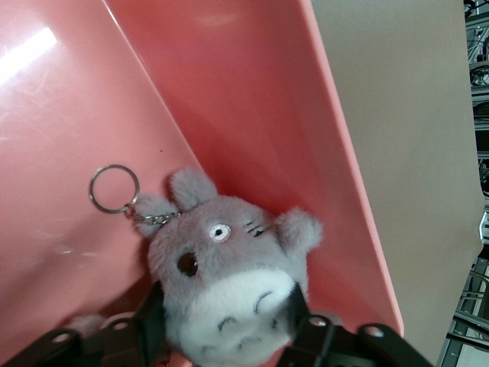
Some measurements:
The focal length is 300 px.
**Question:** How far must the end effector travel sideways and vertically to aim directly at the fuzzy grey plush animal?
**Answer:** right 0 cm, up 3 cm

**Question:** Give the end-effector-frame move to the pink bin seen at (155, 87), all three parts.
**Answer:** left 4 cm, up 11 cm, forward 0 cm

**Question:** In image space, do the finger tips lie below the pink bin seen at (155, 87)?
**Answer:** yes

